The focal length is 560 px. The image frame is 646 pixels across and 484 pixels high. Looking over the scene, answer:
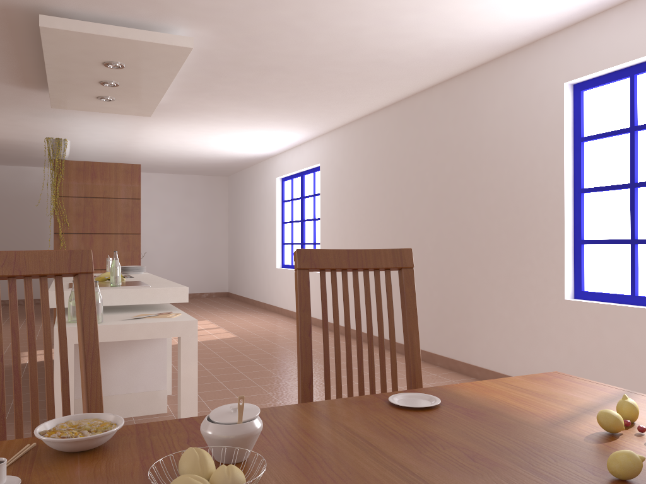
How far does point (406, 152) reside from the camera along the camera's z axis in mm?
5437

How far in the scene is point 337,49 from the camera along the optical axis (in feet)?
13.4

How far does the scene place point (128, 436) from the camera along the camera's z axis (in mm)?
968

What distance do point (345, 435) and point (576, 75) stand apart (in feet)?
11.1

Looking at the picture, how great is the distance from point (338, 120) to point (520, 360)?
349cm

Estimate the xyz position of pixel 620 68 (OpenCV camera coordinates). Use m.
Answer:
(1.80, -1.05, 3.39)

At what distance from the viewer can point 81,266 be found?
4.15 ft

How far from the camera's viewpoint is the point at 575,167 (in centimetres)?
372

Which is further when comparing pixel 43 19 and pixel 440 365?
pixel 440 365

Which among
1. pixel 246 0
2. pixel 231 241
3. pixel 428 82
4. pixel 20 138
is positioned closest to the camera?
pixel 246 0

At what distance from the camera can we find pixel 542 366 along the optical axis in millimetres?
3867

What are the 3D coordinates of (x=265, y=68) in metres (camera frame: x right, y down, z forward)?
(-0.47, -1.40, 4.51)

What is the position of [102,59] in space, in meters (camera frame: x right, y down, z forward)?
(-1.53, -1.26, 3.87)

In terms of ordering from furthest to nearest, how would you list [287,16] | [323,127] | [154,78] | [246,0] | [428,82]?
[323,127] > [428,82] > [154,78] > [287,16] > [246,0]

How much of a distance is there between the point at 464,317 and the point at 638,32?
2.40m

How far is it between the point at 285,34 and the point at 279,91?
1.40 meters

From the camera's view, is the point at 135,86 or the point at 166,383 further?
the point at 135,86

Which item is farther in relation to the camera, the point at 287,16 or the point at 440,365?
the point at 440,365

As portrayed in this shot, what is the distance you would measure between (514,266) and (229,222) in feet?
26.6

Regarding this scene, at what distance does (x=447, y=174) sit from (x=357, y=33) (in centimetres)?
160

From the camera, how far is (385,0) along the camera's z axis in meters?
3.27

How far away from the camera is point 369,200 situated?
6.10m

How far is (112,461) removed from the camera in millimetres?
856
